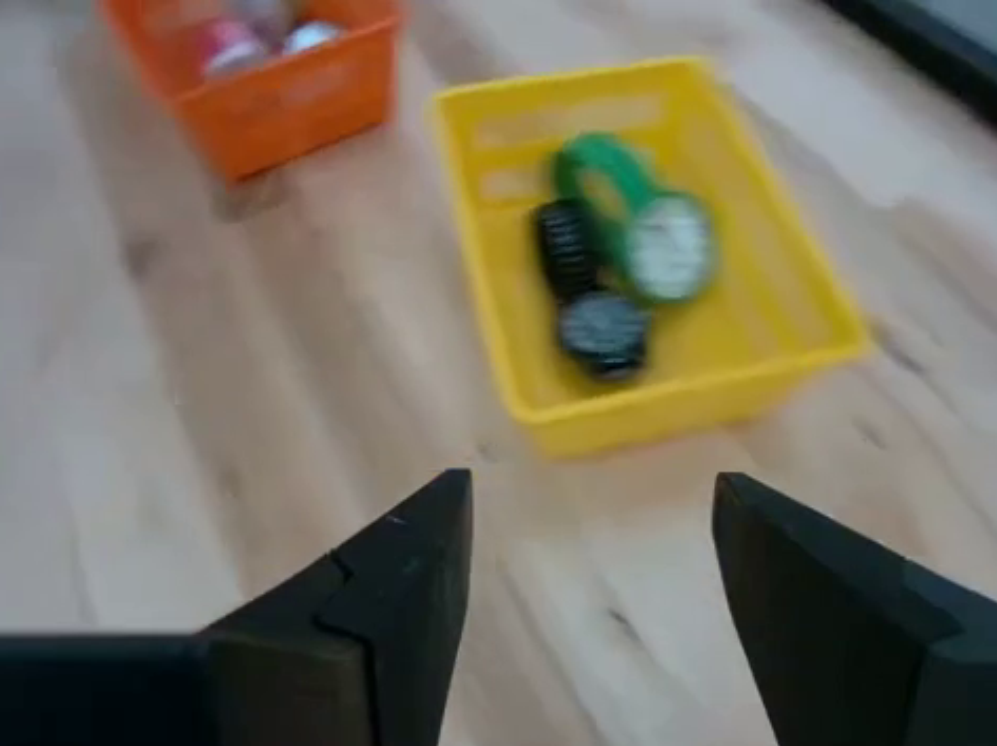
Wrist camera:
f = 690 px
If the green watch at [658, 243] were pushed to the left in the image, would it end up nearer the photo's centre? -> Yes
Which way should the camera turn, left or right, for the yellow bin at [770, 327] to still be visible after whatever is at the centre of the current view has left the frame? -> Right
